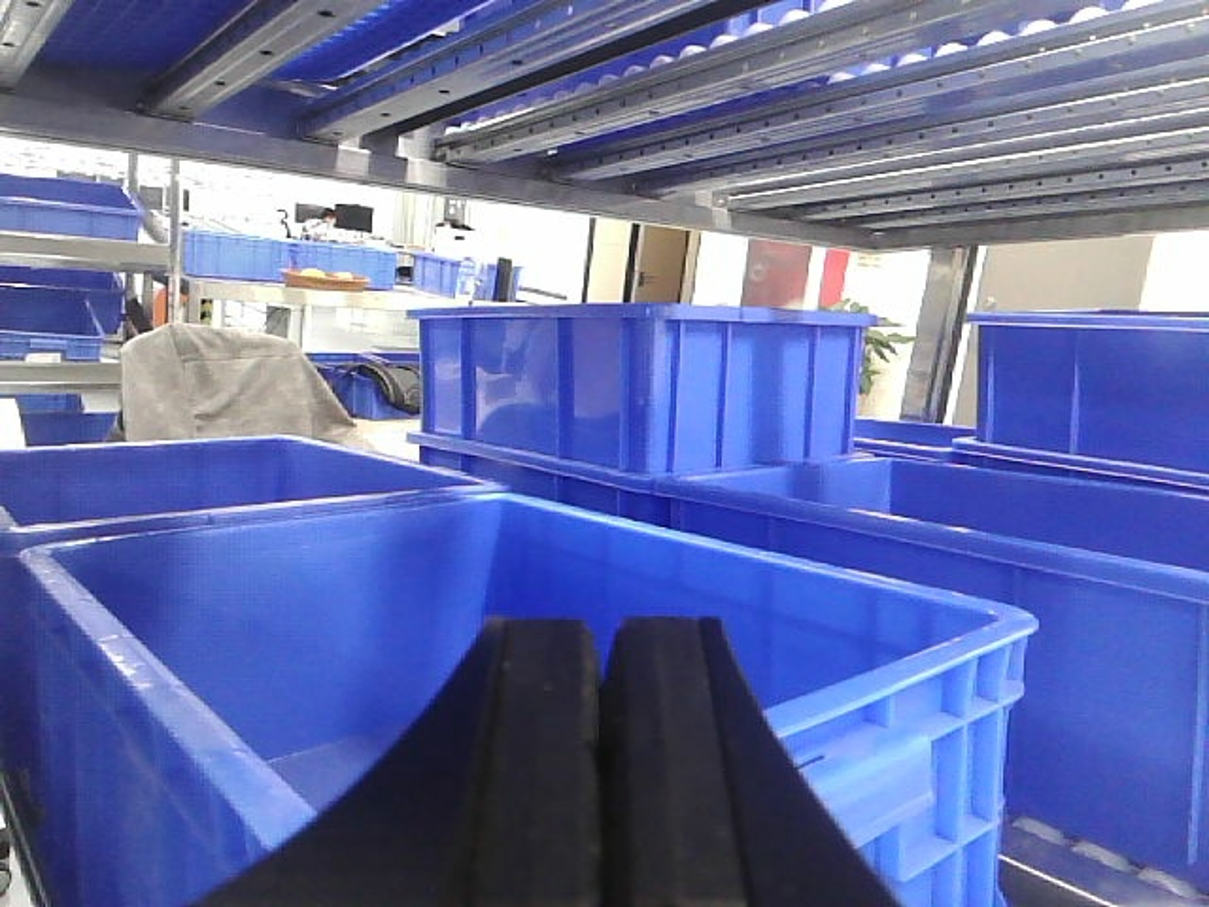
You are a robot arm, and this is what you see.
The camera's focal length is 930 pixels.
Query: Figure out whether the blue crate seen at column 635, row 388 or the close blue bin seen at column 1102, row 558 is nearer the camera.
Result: The close blue bin.
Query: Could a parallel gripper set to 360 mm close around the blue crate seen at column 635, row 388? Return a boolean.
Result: True
